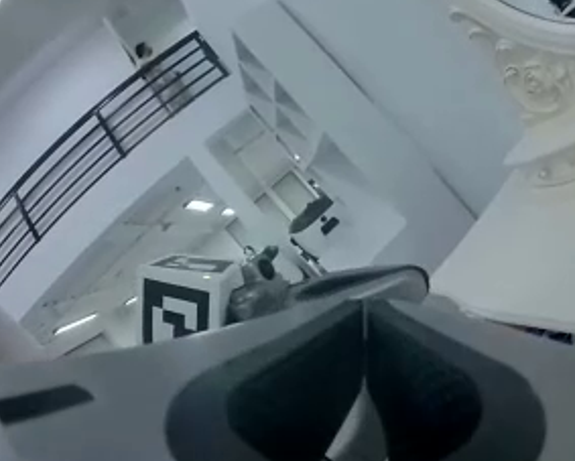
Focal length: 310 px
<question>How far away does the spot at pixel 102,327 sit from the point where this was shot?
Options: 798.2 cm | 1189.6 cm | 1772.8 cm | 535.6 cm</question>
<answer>535.6 cm</answer>
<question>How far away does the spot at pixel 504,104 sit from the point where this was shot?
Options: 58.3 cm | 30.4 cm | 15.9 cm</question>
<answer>58.3 cm</answer>
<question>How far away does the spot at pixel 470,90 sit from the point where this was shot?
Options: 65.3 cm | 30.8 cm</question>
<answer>65.3 cm</answer>
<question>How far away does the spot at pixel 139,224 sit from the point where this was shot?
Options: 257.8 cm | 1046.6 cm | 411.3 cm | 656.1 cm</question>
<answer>411.3 cm</answer>
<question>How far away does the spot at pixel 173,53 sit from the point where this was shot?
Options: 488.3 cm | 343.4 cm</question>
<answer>343.4 cm</answer>
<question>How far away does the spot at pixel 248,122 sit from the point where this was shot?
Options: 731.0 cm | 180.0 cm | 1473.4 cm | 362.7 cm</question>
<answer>362.7 cm</answer>
